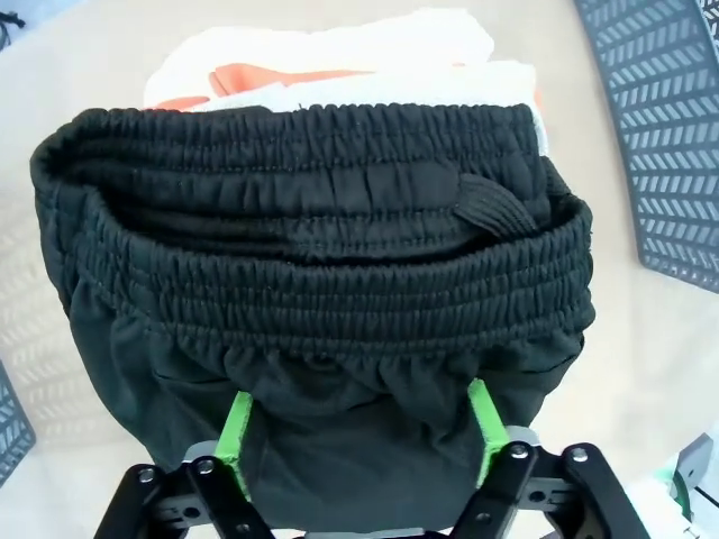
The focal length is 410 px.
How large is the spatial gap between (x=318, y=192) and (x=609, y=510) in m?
0.099

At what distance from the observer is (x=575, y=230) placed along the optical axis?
0.097 metres

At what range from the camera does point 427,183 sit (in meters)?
0.091

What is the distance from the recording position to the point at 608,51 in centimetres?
24.0

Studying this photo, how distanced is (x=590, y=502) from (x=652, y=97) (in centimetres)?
27.6

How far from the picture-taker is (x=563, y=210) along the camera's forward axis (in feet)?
0.342

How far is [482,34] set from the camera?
0.657 feet

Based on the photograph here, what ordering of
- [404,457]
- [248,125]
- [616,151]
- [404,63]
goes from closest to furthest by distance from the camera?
[248,125]
[404,457]
[404,63]
[616,151]

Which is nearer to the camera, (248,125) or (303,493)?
(248,125)

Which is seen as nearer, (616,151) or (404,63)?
(404,63)

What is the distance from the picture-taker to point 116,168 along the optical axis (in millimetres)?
91

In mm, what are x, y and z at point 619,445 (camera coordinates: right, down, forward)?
(266, 178, 327)

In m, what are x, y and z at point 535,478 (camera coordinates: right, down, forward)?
(0.043, 0.051, 0.084)

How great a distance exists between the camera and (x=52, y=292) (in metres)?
0.239

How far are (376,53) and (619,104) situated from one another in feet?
0.676

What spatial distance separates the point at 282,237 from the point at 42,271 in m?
0.259

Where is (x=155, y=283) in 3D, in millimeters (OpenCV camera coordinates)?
(-51, 3, 93)

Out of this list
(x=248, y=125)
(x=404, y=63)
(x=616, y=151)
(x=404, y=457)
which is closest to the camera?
(x=248, y=125)

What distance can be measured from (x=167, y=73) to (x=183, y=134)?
0.126 meters

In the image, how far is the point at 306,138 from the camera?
0.088 meters

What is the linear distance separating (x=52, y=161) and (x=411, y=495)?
16.5 cm

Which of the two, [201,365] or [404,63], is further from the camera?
[404,63]

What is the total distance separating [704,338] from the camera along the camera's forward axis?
324 mm
